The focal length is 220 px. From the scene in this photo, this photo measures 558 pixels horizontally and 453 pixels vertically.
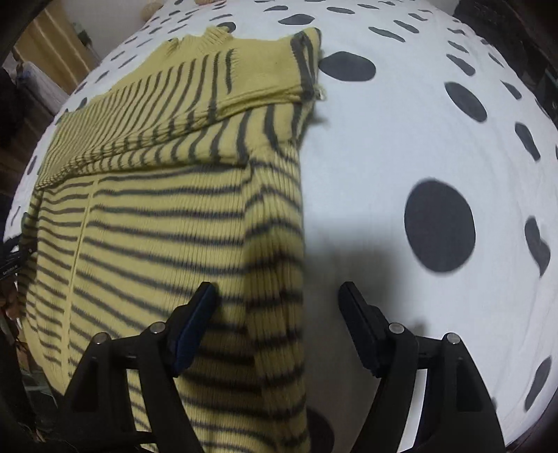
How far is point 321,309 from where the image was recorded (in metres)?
0.103

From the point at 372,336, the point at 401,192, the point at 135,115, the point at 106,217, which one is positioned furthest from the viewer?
the point at 135,115

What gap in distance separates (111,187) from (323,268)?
18.9 cm

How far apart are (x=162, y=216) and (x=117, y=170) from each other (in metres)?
0.089

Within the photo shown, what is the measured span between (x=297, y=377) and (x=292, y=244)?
6.7cm

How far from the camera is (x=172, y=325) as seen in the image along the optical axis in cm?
7.3

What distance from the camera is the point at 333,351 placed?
96 mm

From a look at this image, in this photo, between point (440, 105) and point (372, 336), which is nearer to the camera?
point (372, 336)

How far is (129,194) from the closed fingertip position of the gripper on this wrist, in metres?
0.137

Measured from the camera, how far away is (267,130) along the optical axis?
4.79 inches

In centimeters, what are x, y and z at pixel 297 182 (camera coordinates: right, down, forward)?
(1.1, -2.7, 12.0)

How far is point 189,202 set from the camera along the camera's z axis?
130 millimetres

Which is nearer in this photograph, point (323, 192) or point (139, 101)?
point (323, 192)

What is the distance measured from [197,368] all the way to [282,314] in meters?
0.065

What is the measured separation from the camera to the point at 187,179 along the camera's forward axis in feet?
0.444

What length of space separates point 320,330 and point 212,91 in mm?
191

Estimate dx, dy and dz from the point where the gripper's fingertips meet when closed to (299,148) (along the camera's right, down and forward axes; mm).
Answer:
(13, -90, 4)

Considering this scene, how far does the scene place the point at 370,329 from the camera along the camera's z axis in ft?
0.234

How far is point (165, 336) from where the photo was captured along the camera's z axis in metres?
0.066

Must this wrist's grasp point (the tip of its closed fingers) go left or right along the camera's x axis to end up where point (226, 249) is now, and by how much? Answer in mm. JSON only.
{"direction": "left", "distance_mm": 29}

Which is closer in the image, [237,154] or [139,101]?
[237,154]

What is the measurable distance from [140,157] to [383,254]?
0.191 meters

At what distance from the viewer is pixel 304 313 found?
105mm

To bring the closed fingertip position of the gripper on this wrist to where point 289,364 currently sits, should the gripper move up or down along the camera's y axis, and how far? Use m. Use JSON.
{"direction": "down", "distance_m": 0.027}

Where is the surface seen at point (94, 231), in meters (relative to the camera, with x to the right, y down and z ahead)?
(-0.163, 0.001, 0.139)

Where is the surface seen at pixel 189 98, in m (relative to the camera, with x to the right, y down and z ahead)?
(-0.079, -0.118, 0.154)

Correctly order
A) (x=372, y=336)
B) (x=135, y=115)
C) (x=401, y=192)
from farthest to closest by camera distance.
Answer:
1. (x=135, y=115)
2. (x=401, y=192)
3. (x=372, y=336)
